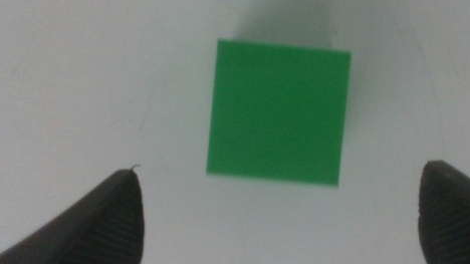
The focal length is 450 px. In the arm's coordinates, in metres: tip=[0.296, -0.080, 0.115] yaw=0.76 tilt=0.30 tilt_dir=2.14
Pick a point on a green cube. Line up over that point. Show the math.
Green cube: pixel (280, 112)
Going straight down, the gripper lands at: (268, 156)
Error right in the picture ~ 0.005 m
Error up in the picture ~ 0.016 m
Picture right, in the arm's axes = (cos(yaw), sin(yaw)) = (cos(0.76), sin(0.76)) = (0.725, 0.689)
Picture up, in the arm's axes = (-sin(yaw), cos(yaw)) = (-0.689, 0.725)
Move = error right * picture right + error up * picture up = 0.005 * (0.725, 0.689) + 0.016 * (-0.689, 0.725) = (-0.007, 0.015) m
Goal = tip + move = (0.296, -0.080) + (-0.007, 0.015) = (0.289, -0.065) m
Distance to move = sqrt((-0.007)**2 + 0.015**2) = 0.017 m
Already lined up (within 0.02 m)? 0.017 < 0.02, so yes
